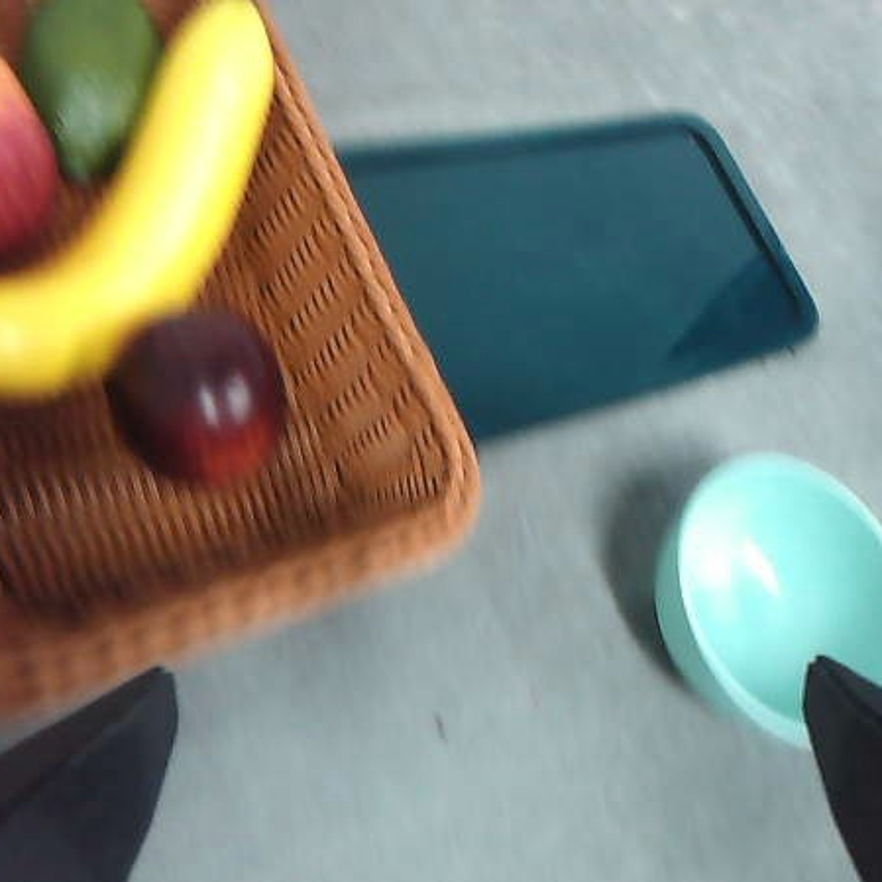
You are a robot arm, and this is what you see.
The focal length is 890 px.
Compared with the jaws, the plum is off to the left.
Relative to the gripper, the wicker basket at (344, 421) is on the left.
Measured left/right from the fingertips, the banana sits 145 millimetres to the left.
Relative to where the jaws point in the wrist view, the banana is 43 millimetres up.
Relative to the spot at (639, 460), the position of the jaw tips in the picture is lower.
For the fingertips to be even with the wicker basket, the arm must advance 246 millimetres.
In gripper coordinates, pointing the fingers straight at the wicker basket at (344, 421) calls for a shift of 63 millimetres to the left and 38 millimetres down.
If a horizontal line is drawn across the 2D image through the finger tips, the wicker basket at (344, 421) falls above it.
